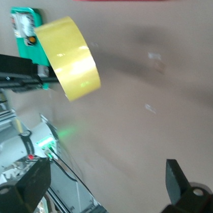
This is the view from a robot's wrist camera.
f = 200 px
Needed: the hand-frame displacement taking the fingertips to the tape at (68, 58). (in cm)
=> 6.3 left, 9.3 up, 12.0 forward
